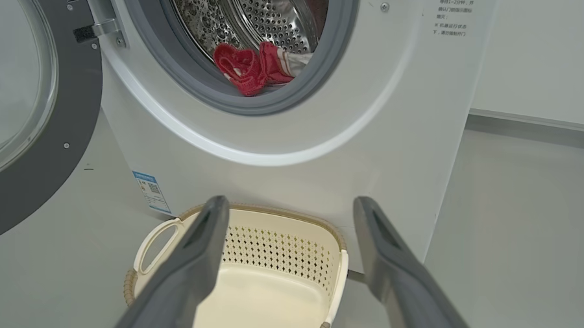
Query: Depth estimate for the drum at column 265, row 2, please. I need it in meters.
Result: Close to 0.67 m.
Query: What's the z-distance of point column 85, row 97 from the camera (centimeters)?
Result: Depth: 41 cm.
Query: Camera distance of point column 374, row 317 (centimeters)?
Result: Somewhere near 48 cm.
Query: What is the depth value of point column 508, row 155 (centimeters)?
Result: Looks like 80 cm.
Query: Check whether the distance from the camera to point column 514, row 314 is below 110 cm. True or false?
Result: True
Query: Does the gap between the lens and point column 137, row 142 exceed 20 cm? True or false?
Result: True
